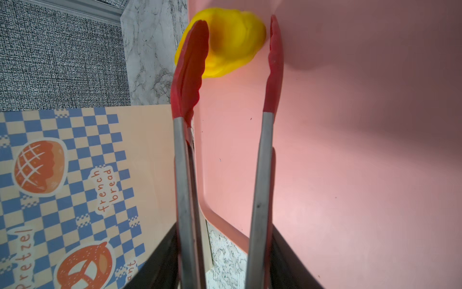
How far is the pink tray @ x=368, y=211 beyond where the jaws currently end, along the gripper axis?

18 mm.

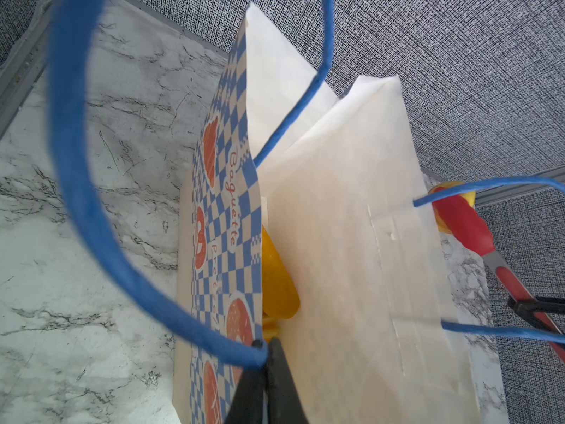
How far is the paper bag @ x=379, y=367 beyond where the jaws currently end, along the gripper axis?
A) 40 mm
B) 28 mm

A

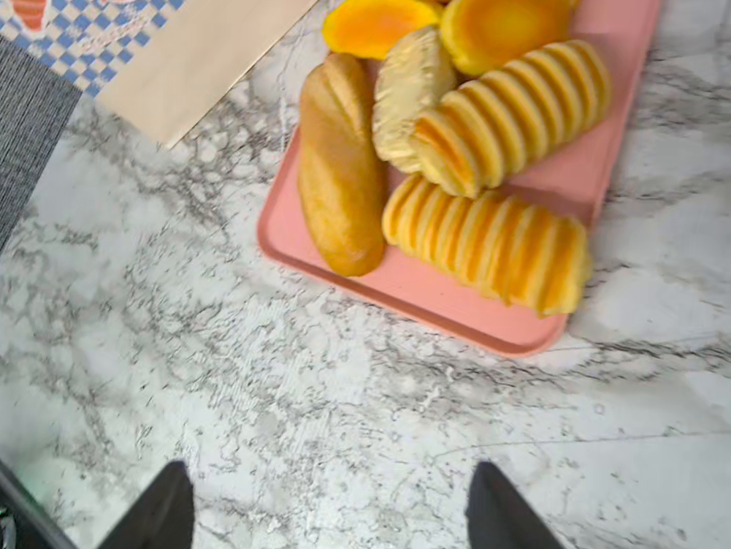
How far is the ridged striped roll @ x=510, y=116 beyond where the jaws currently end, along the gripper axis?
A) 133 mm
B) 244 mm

B

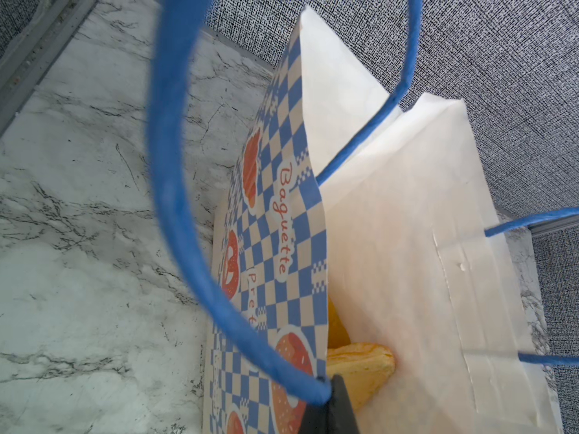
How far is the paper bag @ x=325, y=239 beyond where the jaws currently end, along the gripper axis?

12 mm.

